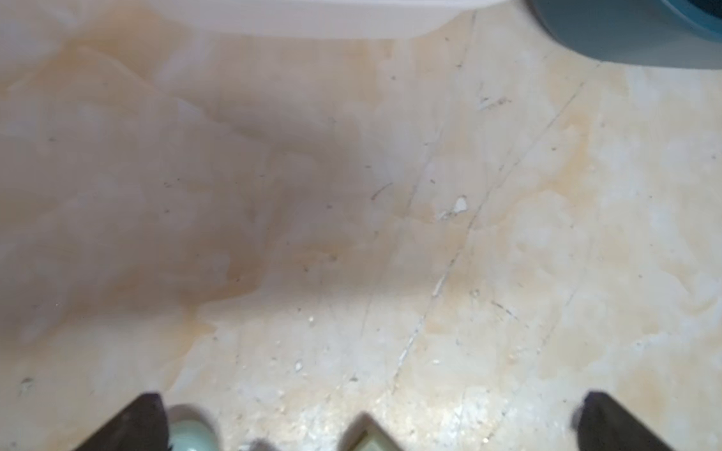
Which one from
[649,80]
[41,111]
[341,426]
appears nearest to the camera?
[41,111]

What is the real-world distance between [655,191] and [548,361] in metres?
0.092

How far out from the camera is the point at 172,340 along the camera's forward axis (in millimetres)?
163

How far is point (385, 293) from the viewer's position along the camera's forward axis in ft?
0.586

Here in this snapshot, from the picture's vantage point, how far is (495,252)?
0.188m

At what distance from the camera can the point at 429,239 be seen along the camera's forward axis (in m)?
0.181

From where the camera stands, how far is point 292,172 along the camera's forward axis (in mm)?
168

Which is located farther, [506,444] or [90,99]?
[506,444]

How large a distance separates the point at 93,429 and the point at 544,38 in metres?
0.230

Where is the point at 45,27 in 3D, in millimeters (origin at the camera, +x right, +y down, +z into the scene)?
(-111, -66, 147)

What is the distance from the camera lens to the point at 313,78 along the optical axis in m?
0.167

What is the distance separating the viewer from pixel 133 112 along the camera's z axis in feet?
0.508

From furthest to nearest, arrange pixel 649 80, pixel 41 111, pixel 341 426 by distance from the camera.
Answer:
pixel 649 80, pixel 341 426, pixel 41 111

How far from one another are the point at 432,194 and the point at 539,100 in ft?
0.214

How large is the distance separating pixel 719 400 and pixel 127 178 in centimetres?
28.2

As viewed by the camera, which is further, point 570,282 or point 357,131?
point 570,282

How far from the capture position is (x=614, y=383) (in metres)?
0.203

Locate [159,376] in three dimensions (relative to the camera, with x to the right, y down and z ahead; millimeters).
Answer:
(-72, 50, 163)

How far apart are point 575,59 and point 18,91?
0.224 metres

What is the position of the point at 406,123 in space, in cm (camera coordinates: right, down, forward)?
(2.0, -4.1, 17.6)

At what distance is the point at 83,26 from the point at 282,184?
88mm

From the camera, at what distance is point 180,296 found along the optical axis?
0.163 metres

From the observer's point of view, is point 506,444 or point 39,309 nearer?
point 39,309
